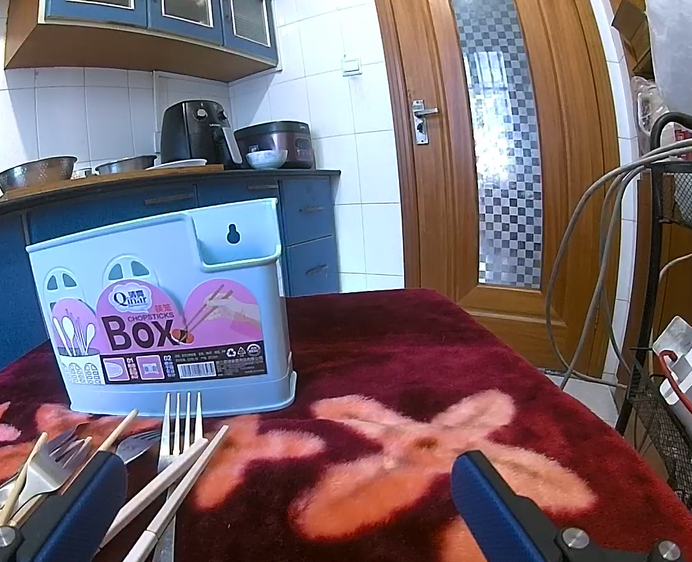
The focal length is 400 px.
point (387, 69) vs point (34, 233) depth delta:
0.87 meters.
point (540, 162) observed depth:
1.31 meters.
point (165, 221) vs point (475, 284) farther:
Point (475, 284).
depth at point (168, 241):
0.23 meters.
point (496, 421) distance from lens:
0.23 meters.
